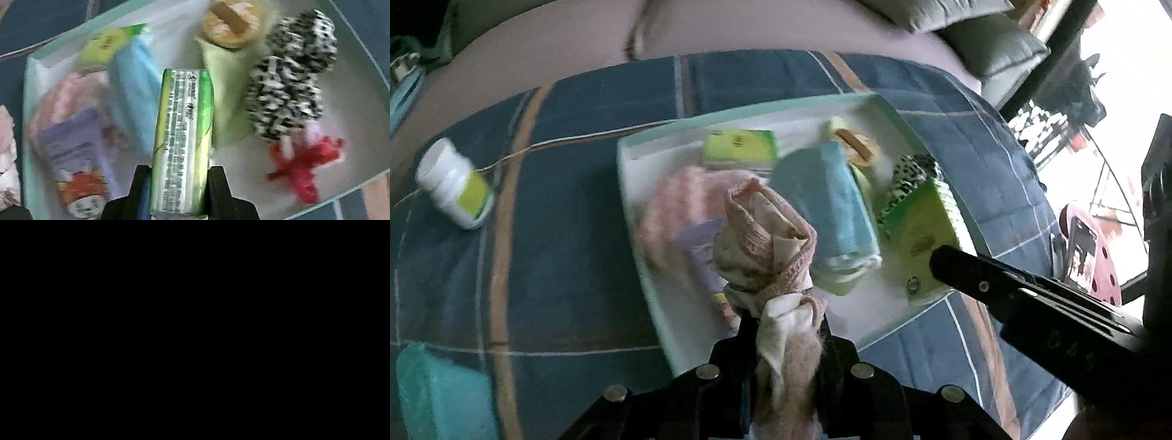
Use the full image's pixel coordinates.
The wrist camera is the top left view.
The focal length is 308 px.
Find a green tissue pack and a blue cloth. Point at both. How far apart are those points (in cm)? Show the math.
Green tissue pack: at (183, 136), depth ≈ 11.9 cm
Blue cloth: at (133, 86), depth ≈ 19.2 cm
Offset in the image plane ≈ 3.6 cm
Depth offset = 19.2 − 11.9 = 7.3 cm
Distance = √(offset in the image plane² + depth offset²) = √(3.6² + 7.3²) = 8.1 cm
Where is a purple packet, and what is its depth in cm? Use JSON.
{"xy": [78, 166], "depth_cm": 22.0}
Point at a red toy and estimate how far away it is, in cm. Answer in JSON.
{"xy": [305, 166], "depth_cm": 16.9}
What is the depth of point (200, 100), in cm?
12.8
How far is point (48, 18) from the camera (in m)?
0.387
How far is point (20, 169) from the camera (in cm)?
28.5
